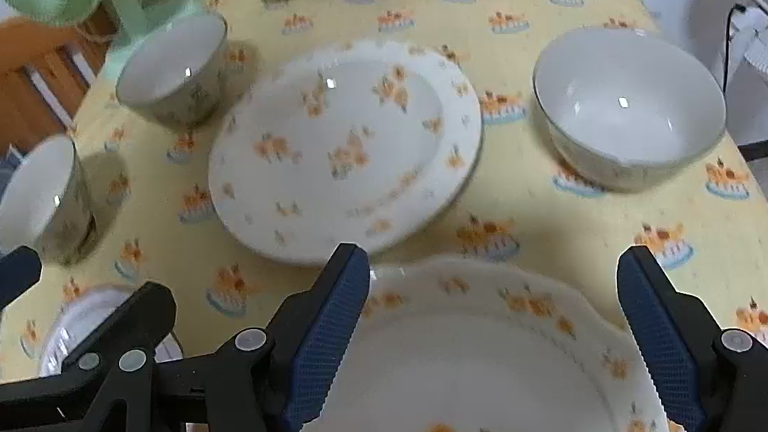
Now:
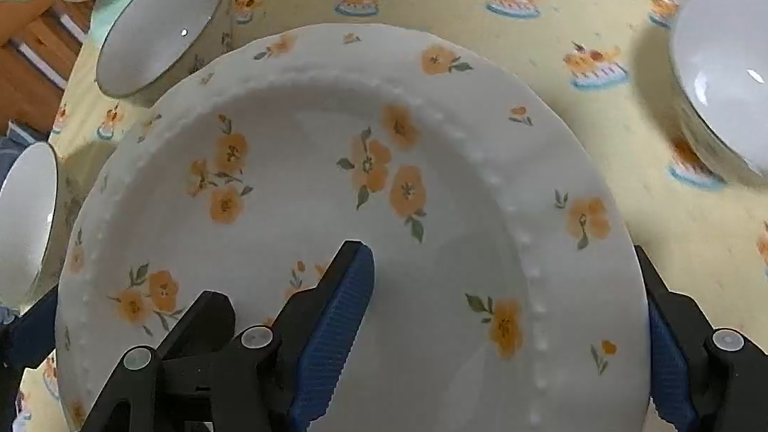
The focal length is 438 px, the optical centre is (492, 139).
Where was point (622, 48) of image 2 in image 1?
[524, 93]
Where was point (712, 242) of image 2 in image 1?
[588, 236]
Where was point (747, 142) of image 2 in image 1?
[619, 155]
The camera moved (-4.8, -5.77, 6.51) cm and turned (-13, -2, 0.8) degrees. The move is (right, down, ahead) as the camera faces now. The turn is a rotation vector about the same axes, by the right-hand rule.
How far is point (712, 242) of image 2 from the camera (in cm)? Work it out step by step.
Match in image 1: (588, 236)
Lens distortion: too large to triangulate
Depth by eye ~ 21.3 cm
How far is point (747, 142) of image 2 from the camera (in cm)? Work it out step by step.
Match in image 1: (619, 155)
Lens distortion: too large to triangulate
Depth by eye ~ 22.0 cm
